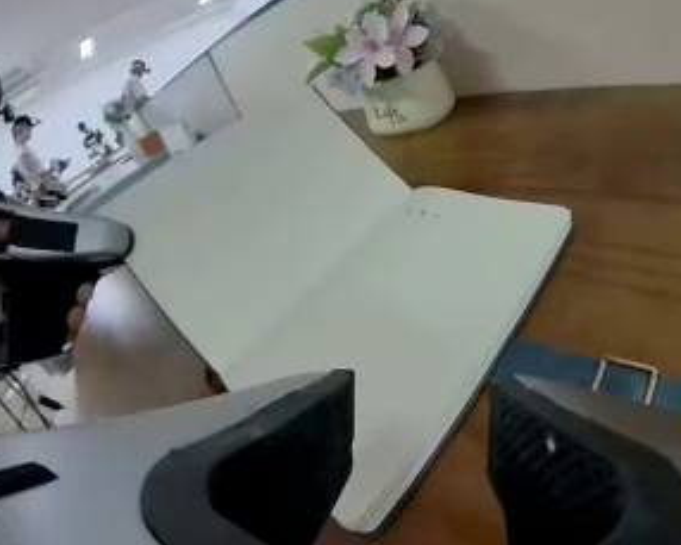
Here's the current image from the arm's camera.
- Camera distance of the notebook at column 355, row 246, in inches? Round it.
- approx. 11 in
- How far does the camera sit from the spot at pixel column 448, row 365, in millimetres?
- approx. 167 mm
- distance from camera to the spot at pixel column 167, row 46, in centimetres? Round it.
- approx. 388 cm
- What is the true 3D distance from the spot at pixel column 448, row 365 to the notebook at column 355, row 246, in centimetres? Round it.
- approx. 13 cm
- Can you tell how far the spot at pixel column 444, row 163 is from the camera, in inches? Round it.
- approx. 13 in
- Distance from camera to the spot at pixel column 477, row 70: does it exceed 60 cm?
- no
